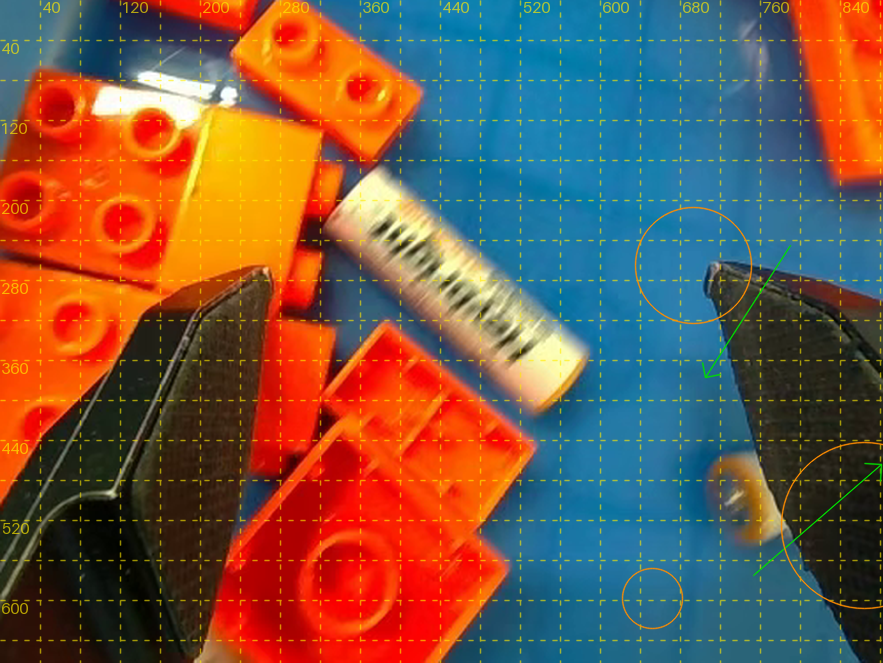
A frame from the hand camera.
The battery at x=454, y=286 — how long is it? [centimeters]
approximately 4.9 centimetres
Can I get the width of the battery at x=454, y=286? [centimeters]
approximately 1.5 centimetres
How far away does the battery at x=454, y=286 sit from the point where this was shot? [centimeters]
approximately 11.7 centimetres
